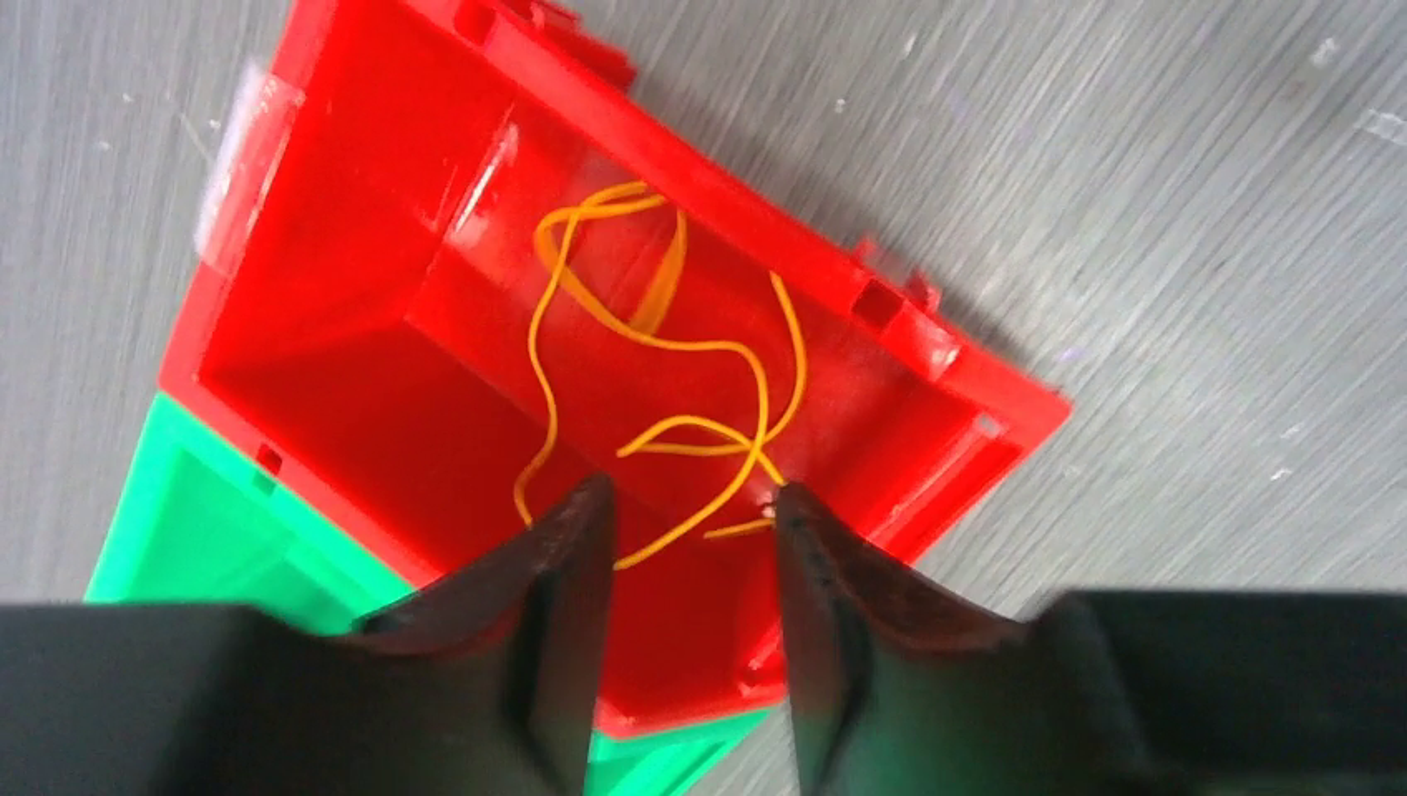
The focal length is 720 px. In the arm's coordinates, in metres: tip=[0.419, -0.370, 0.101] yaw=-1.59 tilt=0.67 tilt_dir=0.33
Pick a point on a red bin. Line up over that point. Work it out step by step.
Red bin: pixel (332, 299)
Going straight down, the gripper lands at: (755, 404)
Gap right in the image ≈ -0.109 m
Gap up in the image ≈ 0.033 m
Image right, in the arm's axes = (cos(yaw), sin(yaw)) = (cos(-1.59), sin(-1.59)) = (-0.019, -1.000)
Image up, in the arm's axes = (-sin(yaw), cos(yaw)) = (1.000, -0.019)
Move = gap right × image right + gap up × image up = -0.109 × (-0.019, -1.000) + 0.033 × (1.000, -0.019) = (0.035, 0.108) m
New position = tip + move = (0.419, -0.370) + (0.035, 0.108) = (0.454, -0.262) m
Length of the move = √(0.035² + 0.108²) = 0.114 m
Lined up before moving (within 0.02 m)? 0.114 ≥ 0.02, so no
